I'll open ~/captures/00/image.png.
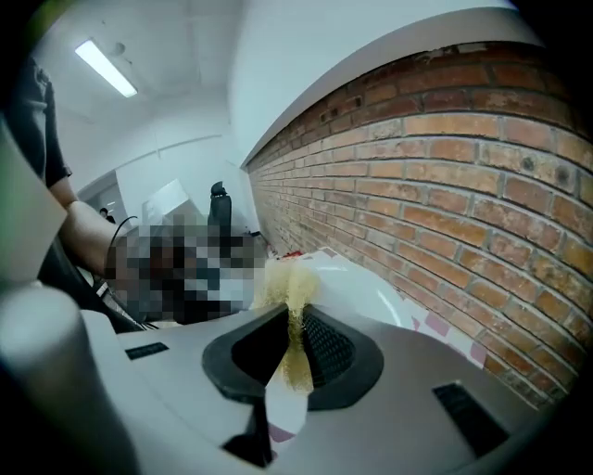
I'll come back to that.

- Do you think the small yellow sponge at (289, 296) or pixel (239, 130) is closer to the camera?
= small yellow sponge at (289, 296)
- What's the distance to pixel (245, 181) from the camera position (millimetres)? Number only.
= 2560
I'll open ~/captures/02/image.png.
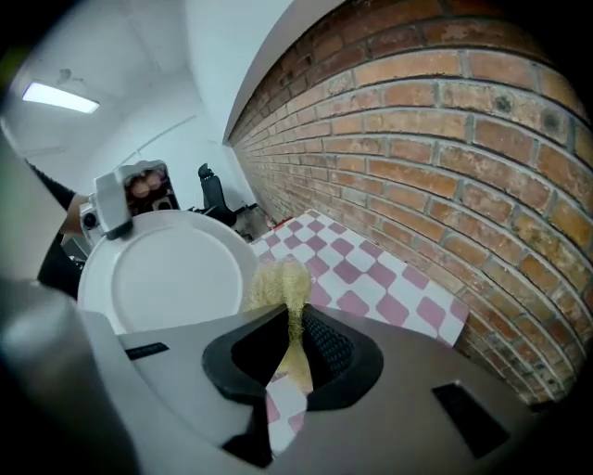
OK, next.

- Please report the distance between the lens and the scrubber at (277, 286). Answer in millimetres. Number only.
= 114
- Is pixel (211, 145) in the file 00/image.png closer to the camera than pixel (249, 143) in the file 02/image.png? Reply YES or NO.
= NO.
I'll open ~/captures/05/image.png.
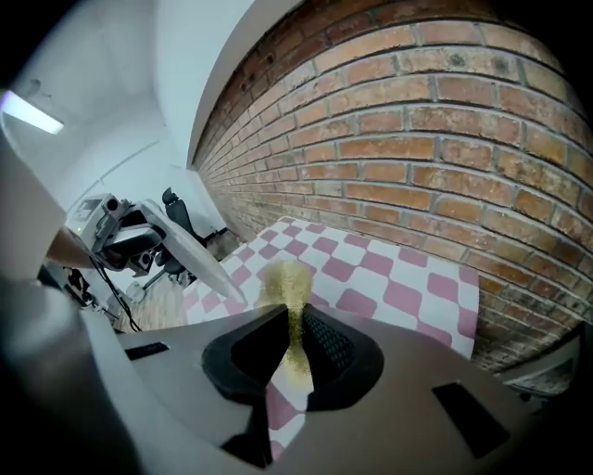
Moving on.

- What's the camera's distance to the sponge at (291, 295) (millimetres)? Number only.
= 103
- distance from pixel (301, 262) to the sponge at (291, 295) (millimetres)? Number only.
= 337
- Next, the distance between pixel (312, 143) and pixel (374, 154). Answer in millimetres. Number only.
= 190
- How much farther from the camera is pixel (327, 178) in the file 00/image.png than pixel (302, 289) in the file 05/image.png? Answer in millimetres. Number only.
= 509
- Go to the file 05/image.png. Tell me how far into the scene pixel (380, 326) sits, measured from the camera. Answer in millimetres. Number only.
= 64
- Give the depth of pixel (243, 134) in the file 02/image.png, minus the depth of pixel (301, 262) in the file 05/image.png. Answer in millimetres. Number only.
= 757
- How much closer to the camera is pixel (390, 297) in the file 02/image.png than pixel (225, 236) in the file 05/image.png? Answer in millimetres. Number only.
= 2213
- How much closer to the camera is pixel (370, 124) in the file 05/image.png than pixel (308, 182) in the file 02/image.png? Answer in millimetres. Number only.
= 435
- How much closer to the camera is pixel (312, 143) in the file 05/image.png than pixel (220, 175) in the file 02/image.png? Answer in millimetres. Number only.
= 2007
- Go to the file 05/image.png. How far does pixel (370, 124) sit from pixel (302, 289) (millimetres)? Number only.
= 361
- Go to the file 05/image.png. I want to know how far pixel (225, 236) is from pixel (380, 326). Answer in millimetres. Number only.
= 2843
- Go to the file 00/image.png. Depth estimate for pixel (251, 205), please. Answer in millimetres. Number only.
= 2763
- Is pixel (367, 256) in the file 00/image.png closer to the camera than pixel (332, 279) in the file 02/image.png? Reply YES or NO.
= NO.
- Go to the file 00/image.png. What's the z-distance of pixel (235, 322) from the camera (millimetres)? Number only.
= 69
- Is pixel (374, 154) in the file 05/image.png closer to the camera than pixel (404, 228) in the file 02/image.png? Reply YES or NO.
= YES.
